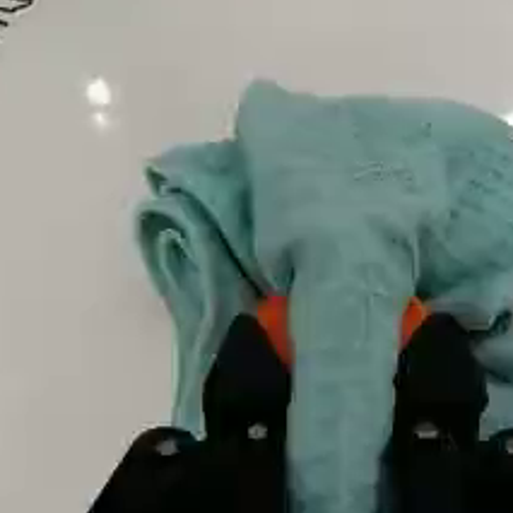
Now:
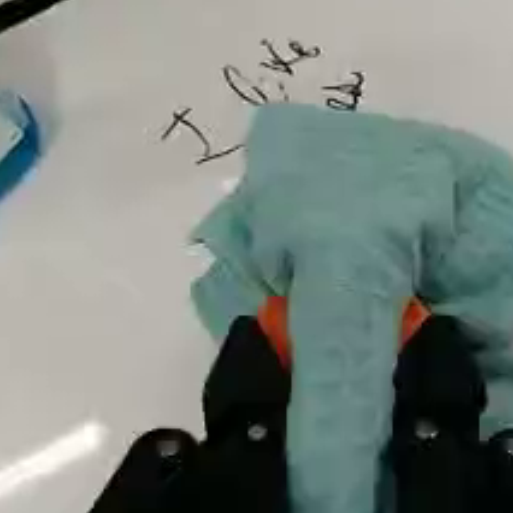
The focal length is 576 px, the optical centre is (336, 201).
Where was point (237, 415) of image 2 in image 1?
on the gripper
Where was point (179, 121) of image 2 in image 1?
out of view
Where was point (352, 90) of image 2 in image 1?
out of view
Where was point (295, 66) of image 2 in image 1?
out of view
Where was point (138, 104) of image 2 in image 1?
out of view
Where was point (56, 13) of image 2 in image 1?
out of view
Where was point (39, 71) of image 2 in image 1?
out of view
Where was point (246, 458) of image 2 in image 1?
on the gripper
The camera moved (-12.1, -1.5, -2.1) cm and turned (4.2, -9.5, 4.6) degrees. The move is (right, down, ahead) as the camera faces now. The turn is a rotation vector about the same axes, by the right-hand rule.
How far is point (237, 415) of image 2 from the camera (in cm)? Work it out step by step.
Match in image 1: it moves with the camera, so can't triangulate
Depth by eye ≈ 12.7 cm
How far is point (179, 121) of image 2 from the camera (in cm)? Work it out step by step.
Match in image 1: out of view, so can't triangulate
Depth by eye ≈ 36.4 cm
